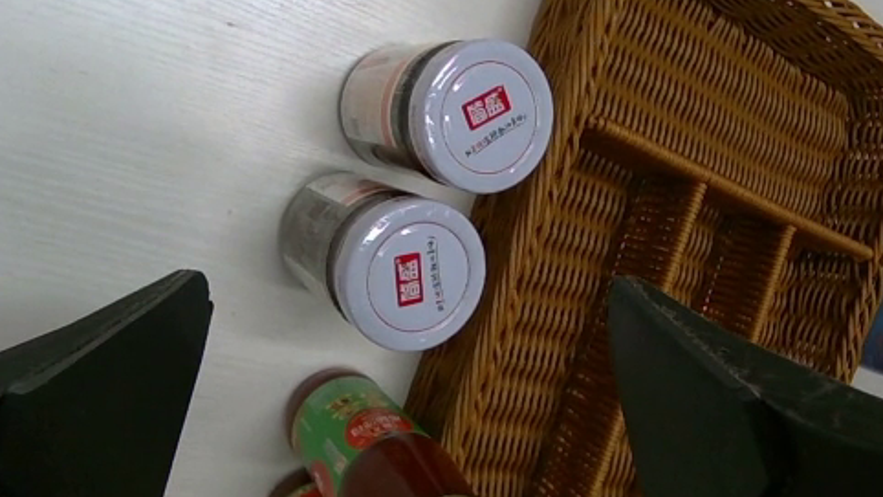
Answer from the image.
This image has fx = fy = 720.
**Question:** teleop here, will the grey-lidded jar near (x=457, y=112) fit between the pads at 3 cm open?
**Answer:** No.

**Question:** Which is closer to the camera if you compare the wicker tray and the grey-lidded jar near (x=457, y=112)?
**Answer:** The grey-lidded jar.

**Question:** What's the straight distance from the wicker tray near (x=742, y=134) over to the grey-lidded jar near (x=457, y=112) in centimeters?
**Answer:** 27.9 cm.

